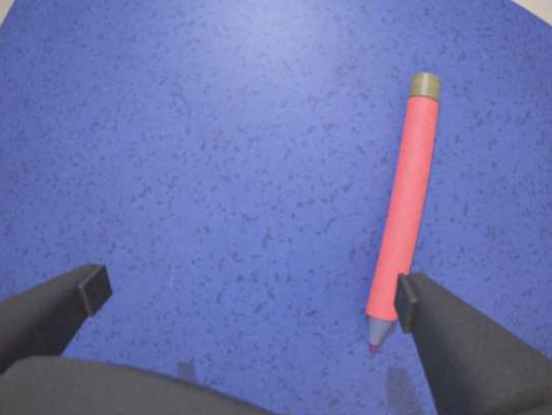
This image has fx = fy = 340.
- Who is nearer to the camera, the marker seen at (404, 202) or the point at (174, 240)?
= marker seen at (404, 202)
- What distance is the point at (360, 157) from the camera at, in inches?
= 6.3
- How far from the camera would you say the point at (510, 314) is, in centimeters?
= 14.9
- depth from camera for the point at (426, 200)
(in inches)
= 6.1
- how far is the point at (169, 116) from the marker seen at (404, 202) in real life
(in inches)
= 4.9
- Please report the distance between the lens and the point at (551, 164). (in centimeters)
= 14.7
